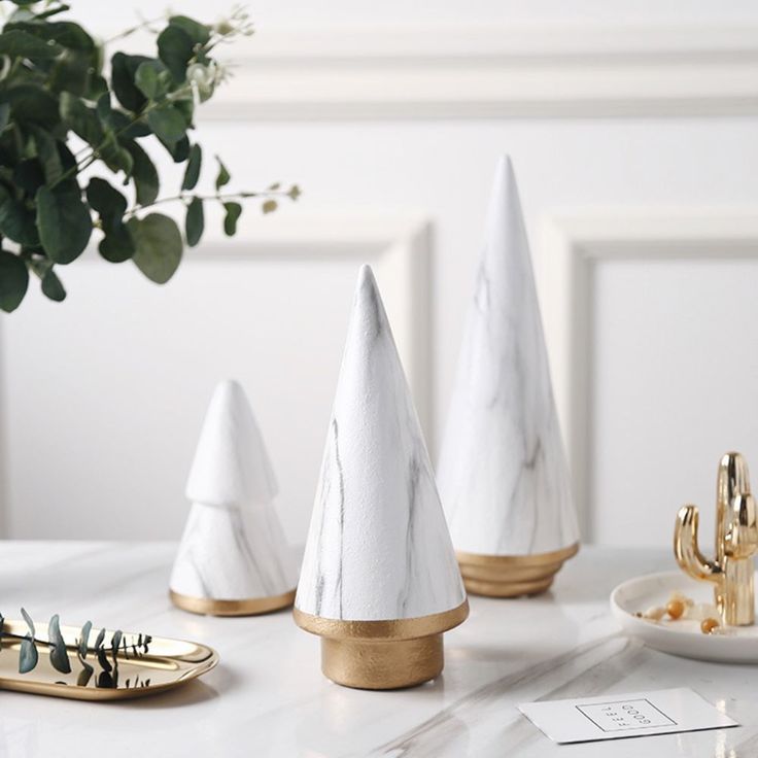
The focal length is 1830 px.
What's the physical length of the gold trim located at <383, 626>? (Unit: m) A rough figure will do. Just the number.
0.08

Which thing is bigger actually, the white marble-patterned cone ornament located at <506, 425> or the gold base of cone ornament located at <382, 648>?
white marble-patterned cone ornament

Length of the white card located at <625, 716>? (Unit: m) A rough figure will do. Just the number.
0.11

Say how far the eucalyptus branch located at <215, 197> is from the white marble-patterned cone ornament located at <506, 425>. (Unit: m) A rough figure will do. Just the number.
0.22

